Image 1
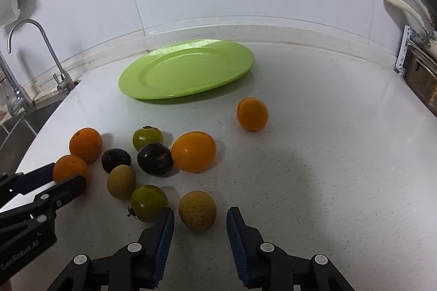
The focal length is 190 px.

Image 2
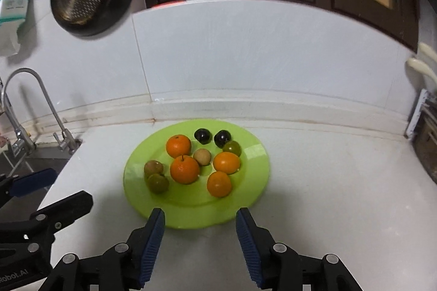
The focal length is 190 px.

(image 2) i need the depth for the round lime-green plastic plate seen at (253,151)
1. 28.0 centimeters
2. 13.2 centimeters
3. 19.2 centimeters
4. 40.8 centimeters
1.
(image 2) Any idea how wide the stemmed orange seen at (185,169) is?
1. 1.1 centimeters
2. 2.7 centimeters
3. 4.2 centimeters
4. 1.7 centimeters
3.
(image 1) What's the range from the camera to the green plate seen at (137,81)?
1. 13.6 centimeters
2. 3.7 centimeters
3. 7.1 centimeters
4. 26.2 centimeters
4.
